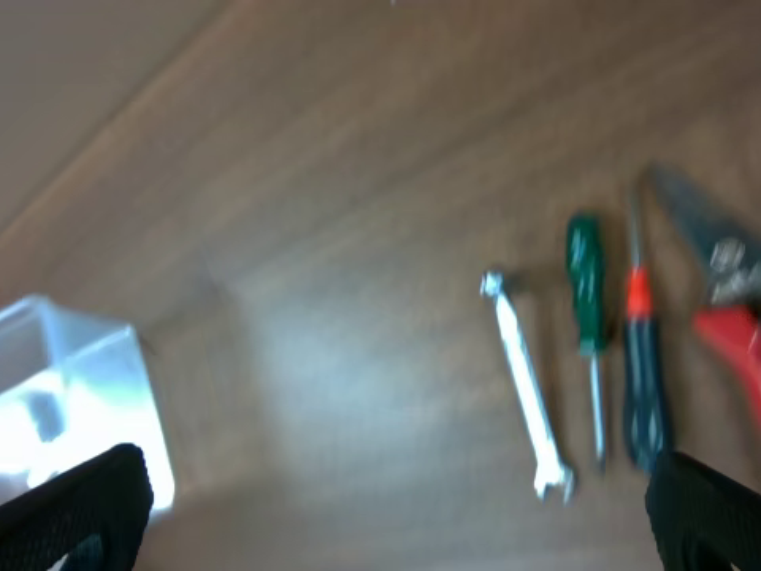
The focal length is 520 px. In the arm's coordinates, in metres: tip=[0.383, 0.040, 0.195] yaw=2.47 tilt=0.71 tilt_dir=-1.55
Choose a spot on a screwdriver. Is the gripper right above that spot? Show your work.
Screwdriver: pixel (584, 252)
Where the gripper would land: (586, 381)
Error right in the image ≈ 0.004 m
Error up in the image ≈ 0.067 m
Image right, in the arm's axes = (cos(yaw), sin(yaw)) = (cos(2.47), sin(2.47)) = (-0.783, 0.622)
Image up, in the arm's axes = (-sin(yaw), cos(yaw)) = (-0.622, -0.783)
Move = error right × image right + error up × image up = 0.004 × (-0.783, 0.622) + 0.067 × (-0.622, -0.783) = (-0.045, -0.050) m
New position = tip + move = (0.383, 0.040) + (-0.045, -0.050) = (0.338, -0.010) m
Length of the move = √((-0.045)² + (-0.050)²) = 0.067 m
Lined up (within 0.02 m)? 0.067 ≥ 0.02, so no
